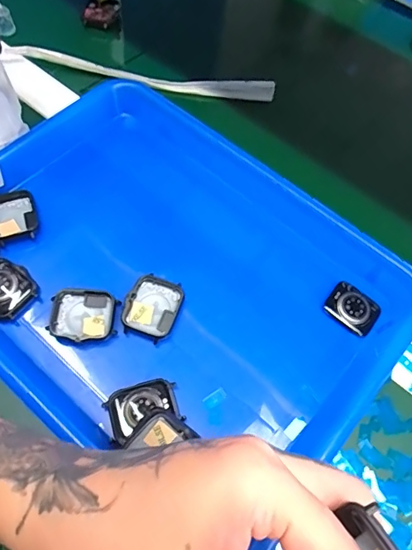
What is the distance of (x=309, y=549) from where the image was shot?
140 millimetres

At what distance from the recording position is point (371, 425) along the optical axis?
0.985 ft

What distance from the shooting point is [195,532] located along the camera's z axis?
13.9cm

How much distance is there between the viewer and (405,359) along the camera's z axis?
1.055 feet

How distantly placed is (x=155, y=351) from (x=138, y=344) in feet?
0.043

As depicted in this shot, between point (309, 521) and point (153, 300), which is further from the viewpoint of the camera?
point (153, 300)

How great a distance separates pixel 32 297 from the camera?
319mm

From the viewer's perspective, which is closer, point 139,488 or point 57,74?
point 139,488

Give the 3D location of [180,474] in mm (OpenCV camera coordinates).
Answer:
(-9, 67, 147)

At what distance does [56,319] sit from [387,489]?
0.249 m

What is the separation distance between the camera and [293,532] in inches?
5.53

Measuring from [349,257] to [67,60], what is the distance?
1.100 feet

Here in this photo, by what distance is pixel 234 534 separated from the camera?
140 millimetres

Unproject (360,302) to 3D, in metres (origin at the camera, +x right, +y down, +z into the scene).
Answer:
(0.116, 0.021, 0.327)

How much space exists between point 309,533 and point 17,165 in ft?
1.110

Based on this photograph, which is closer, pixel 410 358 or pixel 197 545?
pixel 197 545

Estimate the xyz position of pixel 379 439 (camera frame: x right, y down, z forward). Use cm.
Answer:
(11.7, 11.1, 29.6)

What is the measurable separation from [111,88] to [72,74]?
0.279ft

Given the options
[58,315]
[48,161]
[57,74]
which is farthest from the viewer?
[57,74]

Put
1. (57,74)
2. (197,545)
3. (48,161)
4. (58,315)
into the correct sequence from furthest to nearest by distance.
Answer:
(57,74) > (48,161) > (58,315) > (197,545)

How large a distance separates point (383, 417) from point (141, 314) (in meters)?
0.184

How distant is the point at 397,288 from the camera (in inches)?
13.00

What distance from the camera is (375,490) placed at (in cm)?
28.1
